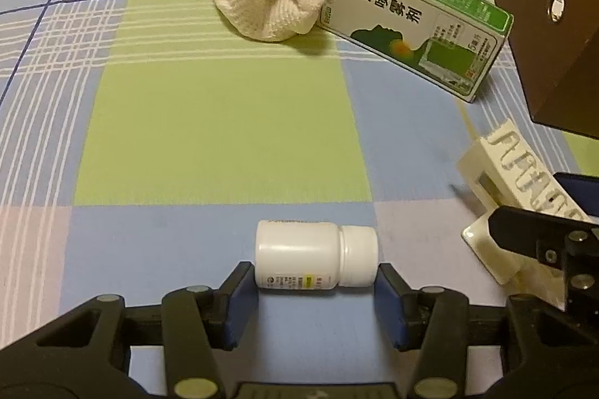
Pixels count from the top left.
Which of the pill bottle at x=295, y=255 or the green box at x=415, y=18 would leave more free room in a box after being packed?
the pill bottle
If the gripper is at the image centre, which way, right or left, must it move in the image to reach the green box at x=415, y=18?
right
